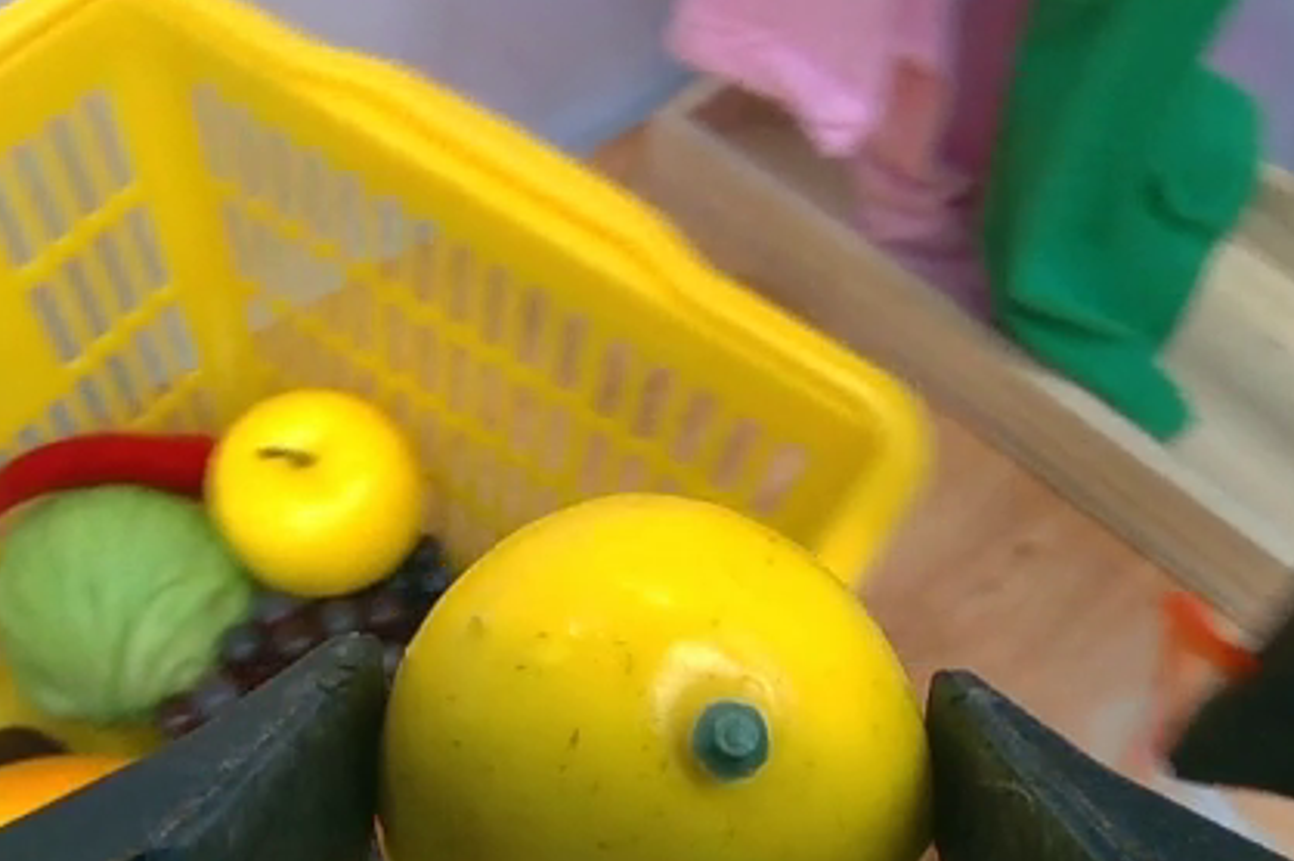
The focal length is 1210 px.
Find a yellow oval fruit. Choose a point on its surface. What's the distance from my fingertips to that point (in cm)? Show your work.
Where the fingertips would meet: at (656, 679), depth ≈ 14.9 cm
Yellow oval fruit: at (654, 803), depth ≈ 11.5 cm
Ahead = object depth - fingertip depth = 11.5 - 14.9 = -3.4 cm
Right of the fingertips ≈ 0.0 cm
Down from the fingertips ≈ 0.8 cm
Straight-line distance = sqrt(ahead^2 + right^2 + down^2) = sqrt((-3.4)^2 + 0.0^2 + 0.8^2) = 3.5 cm
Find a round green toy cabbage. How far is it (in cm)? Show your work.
Pixel: (119, 586)
Opposite edges: (7, 665), (211, 529)
Apparent size = sqrt((211 - 7)^2 + (665 - 529)^2) = 245 px
Physical size ≈ 8.9 cm
Distance from the camera = focal length * physical size / apparent size = 1210 * 8.9 / 245 = 44.0 cm
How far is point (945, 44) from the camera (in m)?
0.46
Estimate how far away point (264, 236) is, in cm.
45.5
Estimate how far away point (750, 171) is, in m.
0.64
